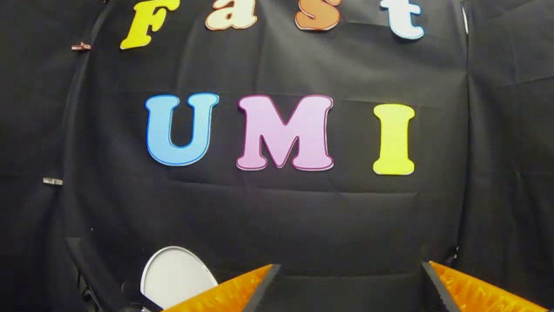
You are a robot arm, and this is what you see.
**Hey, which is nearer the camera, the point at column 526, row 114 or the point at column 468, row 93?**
the point at column 526, row 114

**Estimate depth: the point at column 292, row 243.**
1.095 metres

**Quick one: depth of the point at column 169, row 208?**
1.144 metres

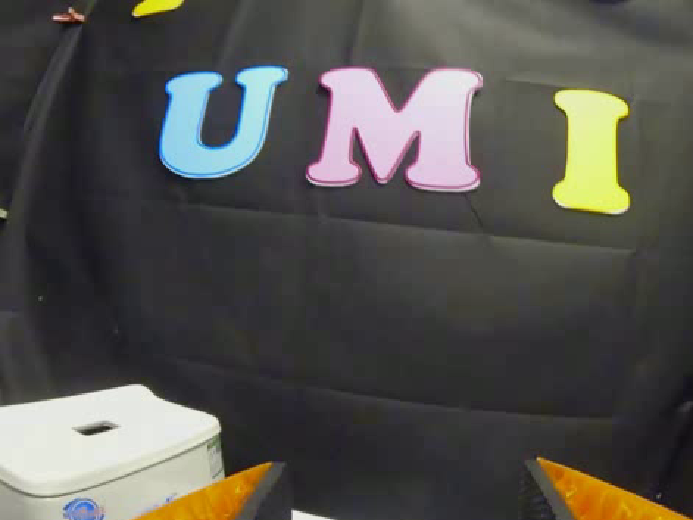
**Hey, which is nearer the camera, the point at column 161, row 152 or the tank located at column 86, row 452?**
the tank located at column 86, row 452

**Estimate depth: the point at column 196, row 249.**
1.133 metres

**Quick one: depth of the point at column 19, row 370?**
1.163 metres

